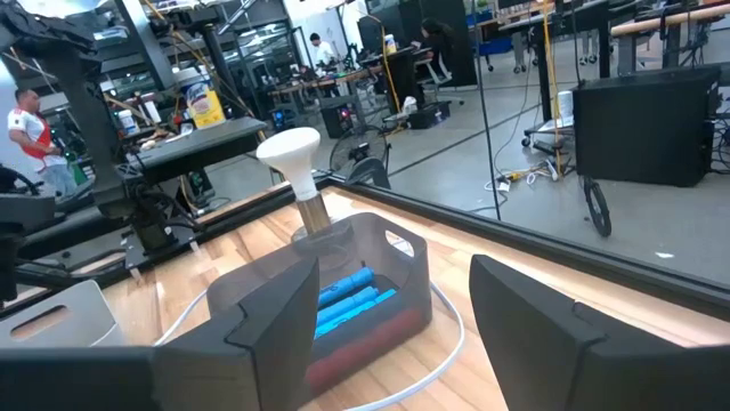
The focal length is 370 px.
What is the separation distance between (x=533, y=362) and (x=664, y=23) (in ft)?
8.06

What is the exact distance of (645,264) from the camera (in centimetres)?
33.6

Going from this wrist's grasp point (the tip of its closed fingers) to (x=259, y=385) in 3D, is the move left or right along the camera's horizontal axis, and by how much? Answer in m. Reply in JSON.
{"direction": "left", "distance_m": 0.027}

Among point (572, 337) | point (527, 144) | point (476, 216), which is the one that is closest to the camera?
point (572, 337)

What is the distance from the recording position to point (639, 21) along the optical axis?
76.70 inches

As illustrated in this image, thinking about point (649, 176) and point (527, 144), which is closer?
point (649, 176)

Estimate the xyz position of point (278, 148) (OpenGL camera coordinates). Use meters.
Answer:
(-0.114, 0.081, -0.507)

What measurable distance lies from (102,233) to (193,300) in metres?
0.60

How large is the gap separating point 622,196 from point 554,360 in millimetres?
2364

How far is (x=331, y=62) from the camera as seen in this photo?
4.38 metres

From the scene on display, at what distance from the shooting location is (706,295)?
0.956 feet

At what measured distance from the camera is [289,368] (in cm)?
7.6

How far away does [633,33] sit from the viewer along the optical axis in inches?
75.51

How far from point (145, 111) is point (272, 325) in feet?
12.35

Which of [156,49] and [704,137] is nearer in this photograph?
[156,49]

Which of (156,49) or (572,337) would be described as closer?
(572,337)

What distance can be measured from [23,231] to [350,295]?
1.364ft

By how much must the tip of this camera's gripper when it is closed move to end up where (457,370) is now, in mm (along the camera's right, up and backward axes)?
(69, -116, -195)

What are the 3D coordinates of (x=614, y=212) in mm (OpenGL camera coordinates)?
(1296, -24, -1876)

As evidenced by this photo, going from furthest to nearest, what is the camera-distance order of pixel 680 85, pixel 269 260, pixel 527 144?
pixel 527 144 → pixel 680 85 → pixel 269 260

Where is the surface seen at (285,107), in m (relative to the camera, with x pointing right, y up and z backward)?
(-0.954, 1.254, -4.612)

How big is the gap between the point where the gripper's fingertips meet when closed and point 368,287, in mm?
303

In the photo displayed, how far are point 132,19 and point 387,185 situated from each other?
30.64 inches

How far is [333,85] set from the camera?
4486mm

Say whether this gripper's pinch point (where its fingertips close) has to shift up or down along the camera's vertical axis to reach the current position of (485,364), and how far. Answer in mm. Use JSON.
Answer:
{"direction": "down", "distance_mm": 111}

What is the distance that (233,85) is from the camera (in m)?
1.41

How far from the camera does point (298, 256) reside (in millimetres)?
408
